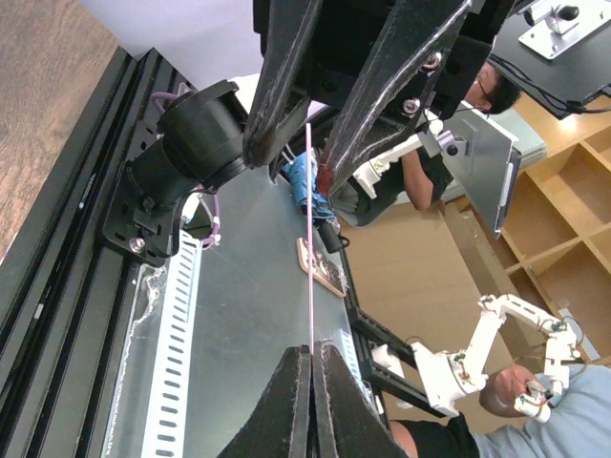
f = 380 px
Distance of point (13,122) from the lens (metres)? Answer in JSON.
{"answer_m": 0.327}
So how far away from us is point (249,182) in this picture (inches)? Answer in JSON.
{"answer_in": 25.9}
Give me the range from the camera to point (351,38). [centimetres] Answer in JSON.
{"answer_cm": 15.7}
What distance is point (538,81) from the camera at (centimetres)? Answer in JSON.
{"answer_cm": 61.9}
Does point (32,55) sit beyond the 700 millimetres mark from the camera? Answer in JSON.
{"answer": false}
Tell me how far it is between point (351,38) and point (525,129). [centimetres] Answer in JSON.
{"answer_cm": 386.5}
